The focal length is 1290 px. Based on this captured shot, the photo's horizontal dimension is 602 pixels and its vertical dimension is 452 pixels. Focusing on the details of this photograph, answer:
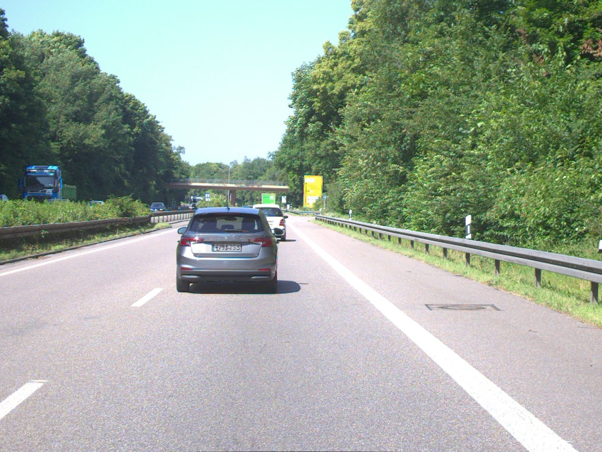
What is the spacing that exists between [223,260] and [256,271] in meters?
0.55

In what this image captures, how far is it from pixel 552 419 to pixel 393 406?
1.23 metres

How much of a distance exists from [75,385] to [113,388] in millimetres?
332

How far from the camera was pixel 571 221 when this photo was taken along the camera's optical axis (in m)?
27.7

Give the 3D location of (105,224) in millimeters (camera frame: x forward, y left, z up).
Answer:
(52119, 7914, 53)

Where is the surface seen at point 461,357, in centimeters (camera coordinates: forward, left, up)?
(1299, -161, -131)

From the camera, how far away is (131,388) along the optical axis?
34.9 ft

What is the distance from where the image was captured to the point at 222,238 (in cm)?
2024

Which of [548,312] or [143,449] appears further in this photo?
[548,312]

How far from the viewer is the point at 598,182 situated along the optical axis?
28.6 m

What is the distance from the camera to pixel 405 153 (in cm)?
5699

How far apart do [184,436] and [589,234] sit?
66.2ft

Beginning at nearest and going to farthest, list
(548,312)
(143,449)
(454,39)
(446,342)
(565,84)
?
1. (143,449)
2. (446,342)
3. (548,312)
4. (565,84)
5. (454,39)

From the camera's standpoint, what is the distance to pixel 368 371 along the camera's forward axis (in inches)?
467

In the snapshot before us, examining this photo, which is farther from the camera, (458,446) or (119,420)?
(119,420)

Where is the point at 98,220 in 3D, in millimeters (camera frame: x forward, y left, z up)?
(49656, 7837, 204)

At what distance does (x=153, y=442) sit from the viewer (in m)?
8.28

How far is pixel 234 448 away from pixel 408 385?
313 cm

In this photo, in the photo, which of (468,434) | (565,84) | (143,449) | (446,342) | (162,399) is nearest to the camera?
(143,449)

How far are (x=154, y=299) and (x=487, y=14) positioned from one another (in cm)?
3194

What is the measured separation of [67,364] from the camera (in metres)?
12.2

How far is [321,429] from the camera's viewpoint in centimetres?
877

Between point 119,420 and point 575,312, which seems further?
point 575,312
